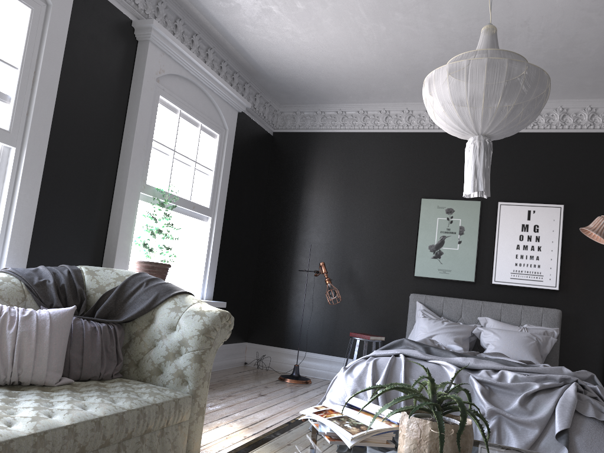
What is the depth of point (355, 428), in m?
1.979
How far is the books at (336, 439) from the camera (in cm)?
210.0
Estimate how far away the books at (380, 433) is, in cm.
210.1
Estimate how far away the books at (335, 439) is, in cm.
205.5
